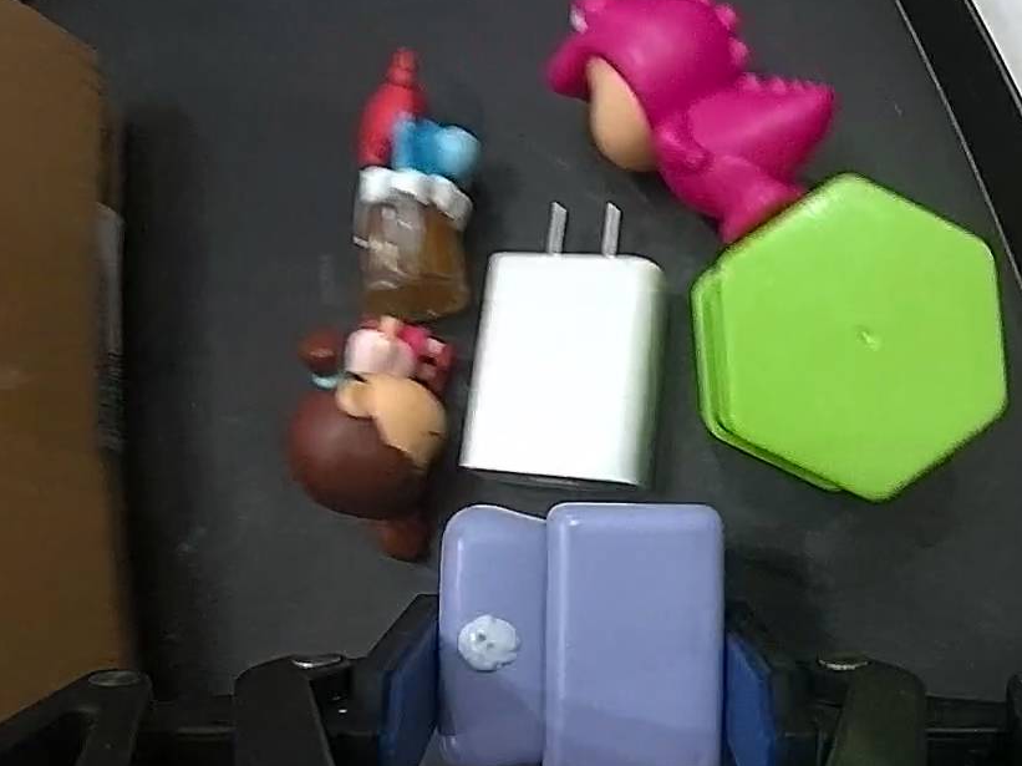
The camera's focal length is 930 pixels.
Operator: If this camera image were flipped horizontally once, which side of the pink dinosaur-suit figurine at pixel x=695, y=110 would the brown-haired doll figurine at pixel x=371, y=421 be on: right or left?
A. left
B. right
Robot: B
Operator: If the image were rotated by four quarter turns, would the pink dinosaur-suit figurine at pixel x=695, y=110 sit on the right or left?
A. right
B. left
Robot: A
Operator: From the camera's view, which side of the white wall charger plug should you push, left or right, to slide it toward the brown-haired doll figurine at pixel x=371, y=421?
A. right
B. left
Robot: A
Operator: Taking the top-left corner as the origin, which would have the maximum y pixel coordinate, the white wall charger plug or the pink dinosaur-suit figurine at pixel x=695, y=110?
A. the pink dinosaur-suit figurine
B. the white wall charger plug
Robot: B
